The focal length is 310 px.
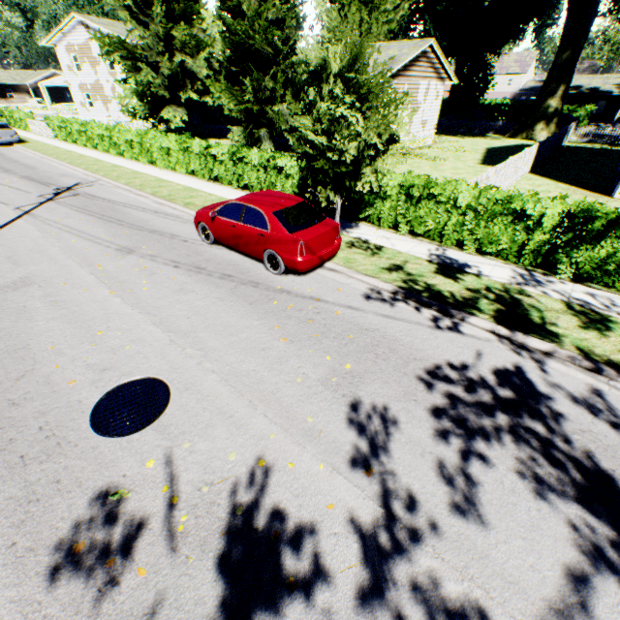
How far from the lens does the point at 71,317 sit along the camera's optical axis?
21.9ft

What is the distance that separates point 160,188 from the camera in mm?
14875

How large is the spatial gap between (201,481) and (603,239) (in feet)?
31.4

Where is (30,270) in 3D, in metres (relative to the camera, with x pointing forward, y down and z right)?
(8.37, -1.06, -7.54)

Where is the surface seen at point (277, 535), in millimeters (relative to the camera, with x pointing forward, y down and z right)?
(3438, 2498, -360)

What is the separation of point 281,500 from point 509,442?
3238mm

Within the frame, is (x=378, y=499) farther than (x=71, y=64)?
No

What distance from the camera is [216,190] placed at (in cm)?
1466

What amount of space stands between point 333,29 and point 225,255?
5889 millimetres

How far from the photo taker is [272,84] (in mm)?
18609

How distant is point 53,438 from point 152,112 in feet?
99.8

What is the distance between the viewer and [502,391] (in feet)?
16.7

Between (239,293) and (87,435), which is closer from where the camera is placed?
(87,435)

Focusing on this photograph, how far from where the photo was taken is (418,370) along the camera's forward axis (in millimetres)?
5477

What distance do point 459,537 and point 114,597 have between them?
3.59m

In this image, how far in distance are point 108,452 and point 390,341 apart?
4915mm

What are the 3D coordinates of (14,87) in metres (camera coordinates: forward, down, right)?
(62.44, -44.78, -59.61)

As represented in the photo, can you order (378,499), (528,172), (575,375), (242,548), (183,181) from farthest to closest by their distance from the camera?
1. (528,172)
2. (183,181)
3. (575,375)
4. (378,499)
5. (242,548)

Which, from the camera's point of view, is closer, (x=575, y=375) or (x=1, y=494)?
(x=1, y=494)

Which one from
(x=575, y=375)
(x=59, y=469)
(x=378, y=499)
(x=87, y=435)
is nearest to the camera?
(x=378, y=499)

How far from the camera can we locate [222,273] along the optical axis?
8.29 m

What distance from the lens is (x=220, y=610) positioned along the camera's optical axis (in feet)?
9.64

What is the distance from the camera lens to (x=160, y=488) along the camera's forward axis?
3840 millimetres
